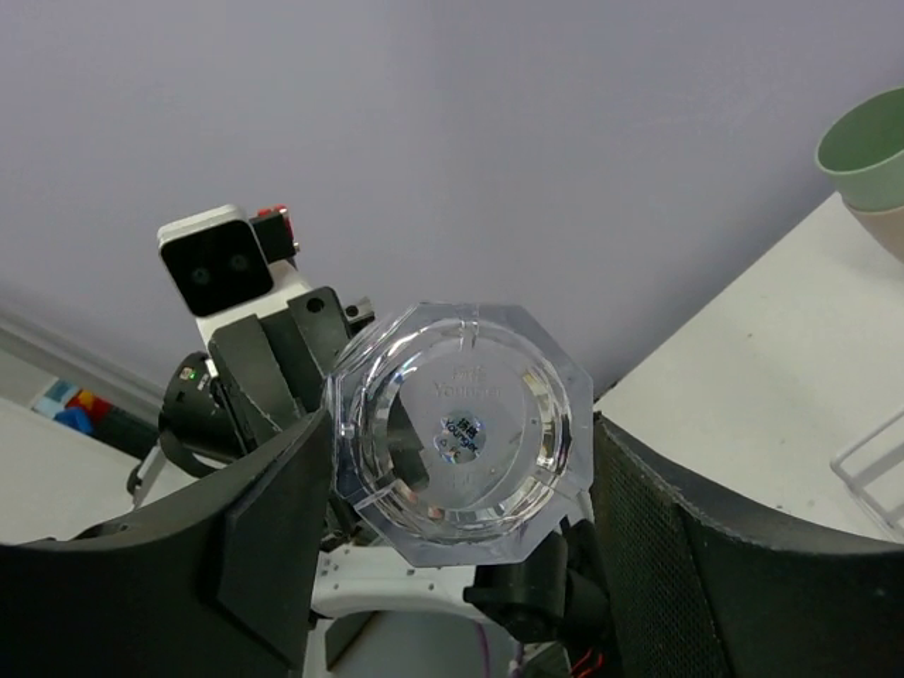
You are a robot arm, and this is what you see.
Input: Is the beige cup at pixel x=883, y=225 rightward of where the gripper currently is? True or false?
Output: true
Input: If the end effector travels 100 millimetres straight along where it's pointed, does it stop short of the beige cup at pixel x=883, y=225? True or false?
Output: true
